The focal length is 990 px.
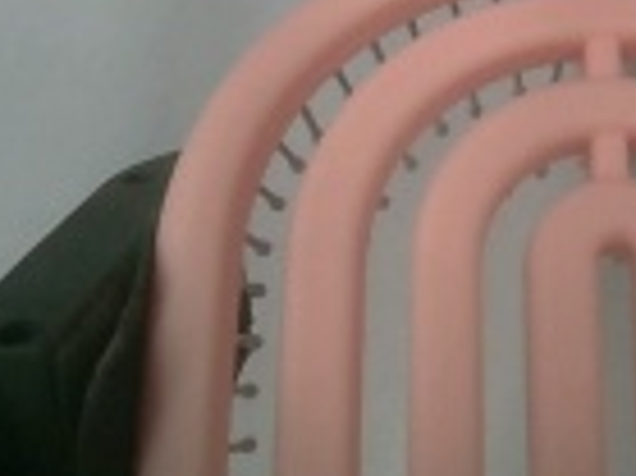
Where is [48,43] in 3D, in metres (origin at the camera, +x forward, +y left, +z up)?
(0.218, 0.055, 0.041)

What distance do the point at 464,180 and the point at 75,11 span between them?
165mm

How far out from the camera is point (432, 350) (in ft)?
0.223

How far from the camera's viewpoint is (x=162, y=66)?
8.38 inches

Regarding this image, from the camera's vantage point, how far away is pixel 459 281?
0.069 m

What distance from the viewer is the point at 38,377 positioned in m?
0.071

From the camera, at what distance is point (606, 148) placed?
7.2 centimetres

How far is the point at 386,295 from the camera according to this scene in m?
0.194

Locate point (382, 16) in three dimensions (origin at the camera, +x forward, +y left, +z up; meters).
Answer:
(0.081, -0.005, 0.018)

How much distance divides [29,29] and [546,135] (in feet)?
0.556

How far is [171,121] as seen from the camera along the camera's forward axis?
0.210 meters

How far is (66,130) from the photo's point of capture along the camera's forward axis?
0.213 m

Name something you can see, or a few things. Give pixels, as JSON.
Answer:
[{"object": "hairbrush", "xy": [610, 281]}]

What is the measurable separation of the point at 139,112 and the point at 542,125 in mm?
149
